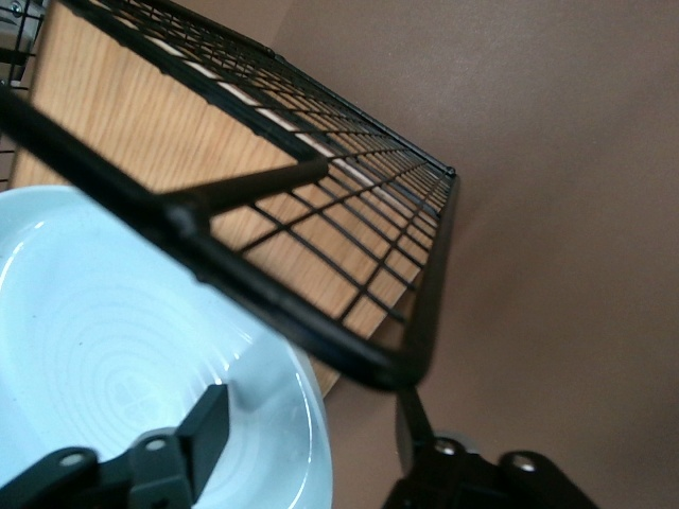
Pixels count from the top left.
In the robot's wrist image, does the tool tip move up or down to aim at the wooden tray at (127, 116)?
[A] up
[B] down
A
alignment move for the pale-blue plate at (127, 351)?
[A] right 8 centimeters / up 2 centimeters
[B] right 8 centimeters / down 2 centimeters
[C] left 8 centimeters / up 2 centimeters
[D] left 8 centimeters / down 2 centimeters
C
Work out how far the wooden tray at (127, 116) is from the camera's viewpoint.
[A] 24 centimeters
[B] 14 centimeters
B
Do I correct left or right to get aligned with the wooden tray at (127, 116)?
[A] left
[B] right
A
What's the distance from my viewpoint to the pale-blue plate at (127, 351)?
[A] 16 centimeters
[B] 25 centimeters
A
